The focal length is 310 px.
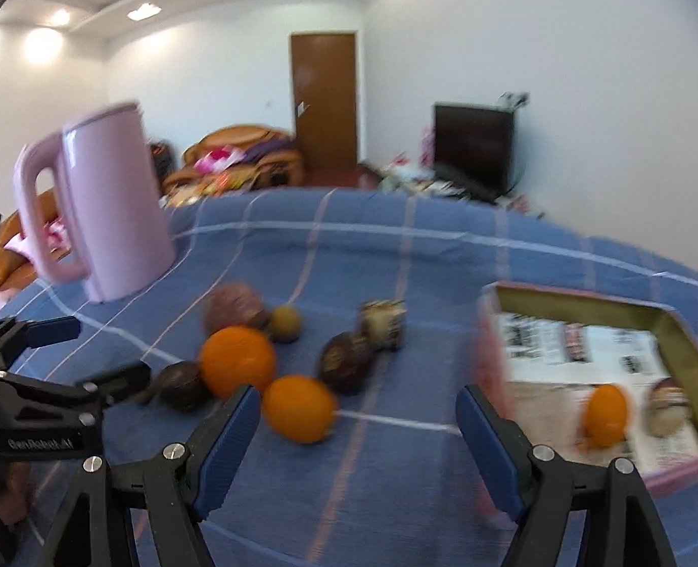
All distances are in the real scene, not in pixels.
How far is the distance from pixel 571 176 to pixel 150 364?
1470mm

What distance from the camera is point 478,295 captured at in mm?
247

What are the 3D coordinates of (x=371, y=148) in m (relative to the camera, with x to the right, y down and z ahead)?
(0.278, -1.753, 3.750)

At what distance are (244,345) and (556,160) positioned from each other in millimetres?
1468

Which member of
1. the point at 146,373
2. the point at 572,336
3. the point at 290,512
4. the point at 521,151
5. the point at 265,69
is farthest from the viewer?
the point at 265,69

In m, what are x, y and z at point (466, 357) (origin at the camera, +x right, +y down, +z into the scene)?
(0.083, 0.052, 0.204)

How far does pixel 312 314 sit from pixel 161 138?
442.1cm

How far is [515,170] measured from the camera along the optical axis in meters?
1.38

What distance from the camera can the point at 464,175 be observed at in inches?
64.63

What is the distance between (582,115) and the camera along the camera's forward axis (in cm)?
86.3

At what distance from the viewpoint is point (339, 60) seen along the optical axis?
3.43 metres

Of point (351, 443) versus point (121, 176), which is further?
point (121, 176)

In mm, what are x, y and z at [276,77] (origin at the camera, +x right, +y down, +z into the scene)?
(-967, -2745, 3371)

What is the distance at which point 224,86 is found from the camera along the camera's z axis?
3238mm

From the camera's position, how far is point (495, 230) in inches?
10.33

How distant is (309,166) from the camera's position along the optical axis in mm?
4087

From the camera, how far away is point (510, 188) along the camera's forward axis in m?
1.38

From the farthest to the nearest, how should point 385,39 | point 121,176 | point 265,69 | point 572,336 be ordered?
point 265,69
point 385,39
point 121,176
point 572,336

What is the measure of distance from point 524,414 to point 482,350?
0.05 meters

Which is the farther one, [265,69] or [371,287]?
[265,69]

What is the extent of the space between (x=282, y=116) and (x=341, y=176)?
117.5cm

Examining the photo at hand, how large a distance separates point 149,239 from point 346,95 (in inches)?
167.18
